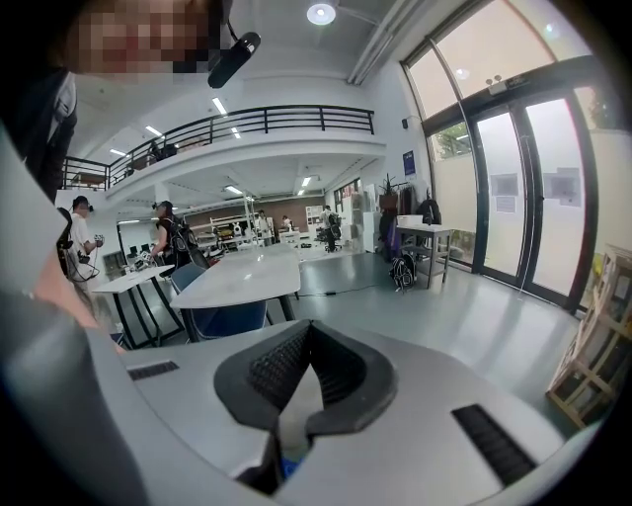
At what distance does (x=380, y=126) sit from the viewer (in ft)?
9.685

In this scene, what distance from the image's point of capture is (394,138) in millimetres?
2655

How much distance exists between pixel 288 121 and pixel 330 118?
100.6 centimetres

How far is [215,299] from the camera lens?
542 mm

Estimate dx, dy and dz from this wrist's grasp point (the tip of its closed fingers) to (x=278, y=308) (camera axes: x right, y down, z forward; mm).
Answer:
(-400, 682, 1581)

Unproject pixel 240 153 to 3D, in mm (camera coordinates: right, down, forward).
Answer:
(-1494, -1932, 2609)

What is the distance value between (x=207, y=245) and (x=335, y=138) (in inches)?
145.64

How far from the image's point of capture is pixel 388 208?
265.2 centimetres

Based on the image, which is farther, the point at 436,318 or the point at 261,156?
the point at 261,156

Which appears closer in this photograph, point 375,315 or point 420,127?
point 375,315

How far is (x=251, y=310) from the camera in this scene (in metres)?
0.970

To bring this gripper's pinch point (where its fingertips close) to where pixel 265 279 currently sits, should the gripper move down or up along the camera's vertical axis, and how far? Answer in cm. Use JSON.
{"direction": "down", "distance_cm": 10.9}

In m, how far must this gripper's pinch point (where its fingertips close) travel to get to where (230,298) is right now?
0.572

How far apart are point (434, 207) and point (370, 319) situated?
6.877 feet

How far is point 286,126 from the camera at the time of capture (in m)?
2.802

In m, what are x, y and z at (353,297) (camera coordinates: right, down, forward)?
(0.493, 0.624, 1.753)

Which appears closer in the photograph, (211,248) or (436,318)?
(436,318)

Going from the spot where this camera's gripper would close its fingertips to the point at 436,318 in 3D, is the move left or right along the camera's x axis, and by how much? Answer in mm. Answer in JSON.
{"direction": "right", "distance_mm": 1199}

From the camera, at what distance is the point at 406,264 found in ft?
6.020

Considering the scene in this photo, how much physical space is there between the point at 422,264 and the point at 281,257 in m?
2.231

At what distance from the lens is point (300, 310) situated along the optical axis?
159.2 centimetres

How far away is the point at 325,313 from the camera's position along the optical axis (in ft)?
4.911

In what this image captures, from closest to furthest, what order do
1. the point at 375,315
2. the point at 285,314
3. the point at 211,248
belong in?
1. the point at 285,314
2. the point at 375,315
3. the point at 211,248

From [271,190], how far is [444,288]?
17.108ft

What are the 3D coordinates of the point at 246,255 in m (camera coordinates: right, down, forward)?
(-0.638, 0.078, 1.359)

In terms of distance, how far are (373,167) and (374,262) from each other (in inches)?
104.72

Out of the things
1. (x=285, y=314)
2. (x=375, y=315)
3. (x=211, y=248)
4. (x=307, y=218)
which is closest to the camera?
(x=285, y=314)
